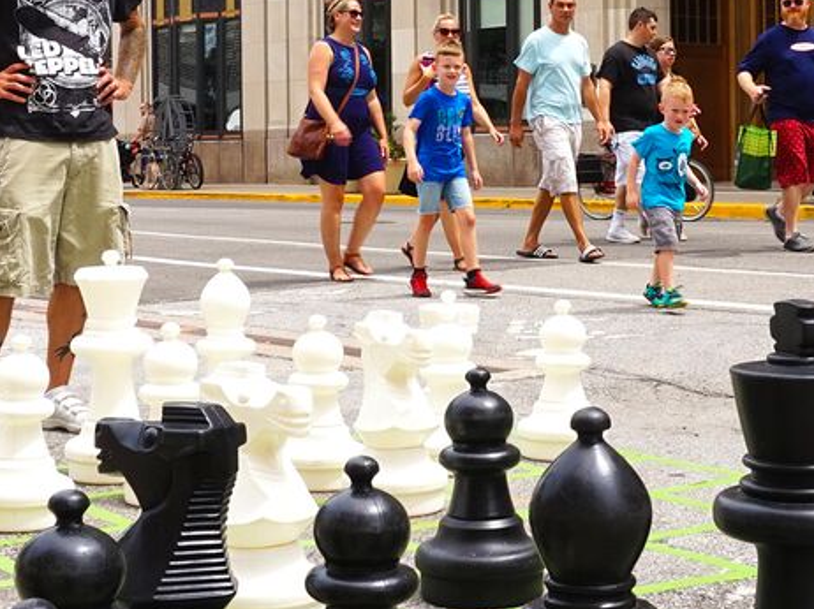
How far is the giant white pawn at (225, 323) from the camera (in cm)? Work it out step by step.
Edges: (220, 259), (226, 372)
Real span ≈ 30.3 cm
Span in the image = sqrt((226 - 220)^2 + (372 - 259)^2) = 113 px
Focal length ≈ 1770 px
Distance from the camera = focal length * real span / span in the image = 1770 * 30.3 / 113 = 474.6 cm
